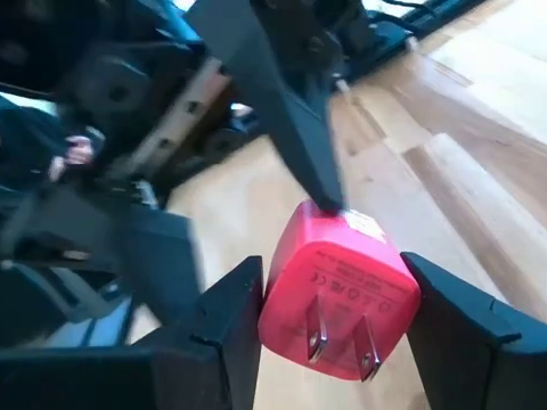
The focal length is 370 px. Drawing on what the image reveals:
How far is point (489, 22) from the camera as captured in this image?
426mm

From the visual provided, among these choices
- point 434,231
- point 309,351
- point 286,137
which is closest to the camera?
point 309,351

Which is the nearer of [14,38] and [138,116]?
[14,38]

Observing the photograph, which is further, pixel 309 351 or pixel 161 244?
pixel 161 244

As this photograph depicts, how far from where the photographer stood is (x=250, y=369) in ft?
0.273

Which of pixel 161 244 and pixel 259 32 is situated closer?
pixel 259 32

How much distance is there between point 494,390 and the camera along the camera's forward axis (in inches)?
2.29

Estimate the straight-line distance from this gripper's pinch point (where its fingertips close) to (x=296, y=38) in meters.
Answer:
0.083

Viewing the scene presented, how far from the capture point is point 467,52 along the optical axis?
1.323ft

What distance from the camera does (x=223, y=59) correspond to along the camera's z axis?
0.387 ft

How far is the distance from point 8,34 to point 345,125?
0.364 metres

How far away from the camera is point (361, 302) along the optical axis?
0.087 meters

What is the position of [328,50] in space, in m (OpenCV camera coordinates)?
(0.021, -0.059, 0.140)

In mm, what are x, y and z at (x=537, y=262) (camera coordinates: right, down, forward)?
(151, 33, 199)

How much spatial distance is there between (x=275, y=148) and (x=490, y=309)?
6.8cm

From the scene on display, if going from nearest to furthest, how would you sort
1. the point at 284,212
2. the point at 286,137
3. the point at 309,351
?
1. the point at 309,351
2. the point at 286,137
3. the point at 284,212

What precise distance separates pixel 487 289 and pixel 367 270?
16.1cm

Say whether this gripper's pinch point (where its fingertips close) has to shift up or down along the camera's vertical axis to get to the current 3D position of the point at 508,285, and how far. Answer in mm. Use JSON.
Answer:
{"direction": "down", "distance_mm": 27}

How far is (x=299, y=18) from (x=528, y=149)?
8.82 inches

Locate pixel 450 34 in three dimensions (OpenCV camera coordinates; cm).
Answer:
(22.9, -22.0, 45.8)

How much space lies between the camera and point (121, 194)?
0.167 metres

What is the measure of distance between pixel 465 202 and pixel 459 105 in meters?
0.133

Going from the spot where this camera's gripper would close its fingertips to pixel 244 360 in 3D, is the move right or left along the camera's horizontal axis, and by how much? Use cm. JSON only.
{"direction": "left", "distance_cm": 2.5}

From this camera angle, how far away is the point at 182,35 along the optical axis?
0.506ft

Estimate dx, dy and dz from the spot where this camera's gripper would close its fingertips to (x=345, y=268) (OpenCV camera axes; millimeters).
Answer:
(-2, -4, -22)

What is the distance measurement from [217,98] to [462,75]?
1.089 ft

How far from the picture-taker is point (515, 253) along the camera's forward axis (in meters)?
0.210
